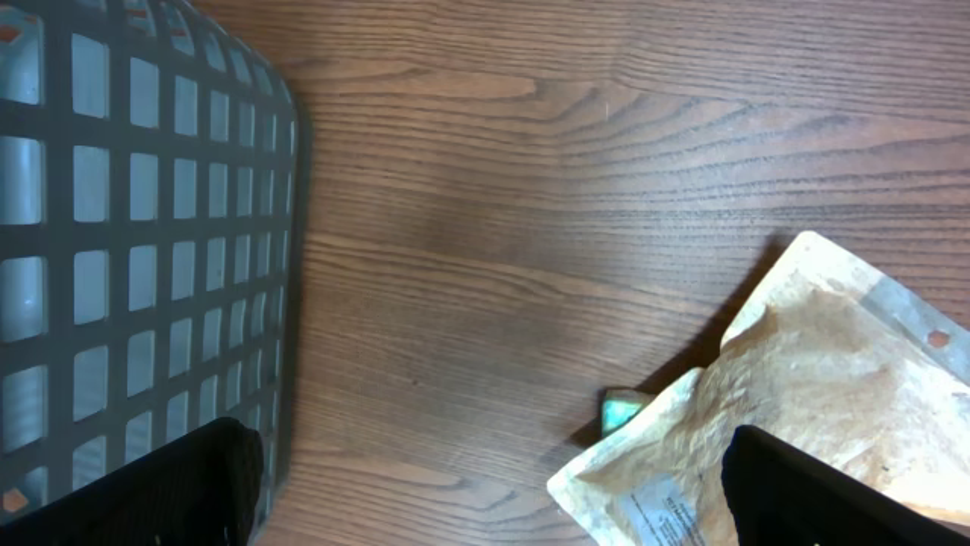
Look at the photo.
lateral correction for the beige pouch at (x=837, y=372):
right
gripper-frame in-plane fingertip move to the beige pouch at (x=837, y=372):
right by 170 millimeters; down by 74 millimeters
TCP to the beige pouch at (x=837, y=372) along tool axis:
120 millimeters
